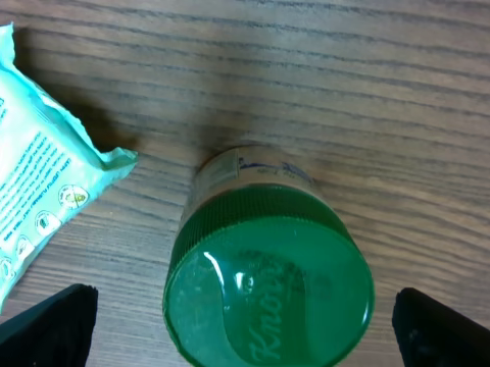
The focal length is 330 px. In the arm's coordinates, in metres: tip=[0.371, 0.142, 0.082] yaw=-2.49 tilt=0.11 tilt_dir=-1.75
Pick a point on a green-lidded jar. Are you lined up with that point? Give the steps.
Green-lidded jar: at (267, 297)
Going straight down, the gripper lands at: (244, 296)
Gap right in the image ≈ 0.007 m
Gap up in the image ≈ -0.001 m
Image right, in the arm's axes = (cos(yaw), sin(yaw)) = (cos(-2.49), sin(-2.49)) = (-0.795, -0.606)
Image up, in the arm's axes = (-sin(yaw), cos(yaw)) = (0.606, -0.795)
Move = gap right × image right + gap up × image up = 0.007 × (-0.795, -0.606) + (-0.001) × (0.606, -0.795) = (-0.006, -0.003) m
Target = tip + move = (0.371, 0.142) + (-0.006, -0.003) = (0.365, 0.139) m
Length of the move = √((-0.006)² + (-0.003)²) = 0.007 m
Lined up (within 0.02 m)? 0.007 < 0.02, so yes
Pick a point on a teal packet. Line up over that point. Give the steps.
Teal packet: at (16, 168)
Going straight down, the gripper lands at: (244, 296)
Gap right in the image ≈ -0.094 m
Gap up in the image ≈ 0.022 m
Image right, in the arm's axes = (cos(yaw), sin(yaw)) = (cos(-2.49), sin(-2.49)) = (-0.795, -0.606)
Image up, in the arm's axes = (-sin(yaw), cos(yaw)) = (0.606, -0.795)
Move = gap right × image right + gap up × image up = -0.094 × (-0.795, -0.606) + 0.022 × (0.606, -0.795) = (0.088, 0.039) m
Target = tip + move = (0.371, 0.142) + (0.088, 0.039) = (0.459, 0.181) m
Length of the move = √(0.088² + 0.039²) = 0.096 m
Lined up already (within 0.02 m)? 0.096 ≥ 0.02, so no
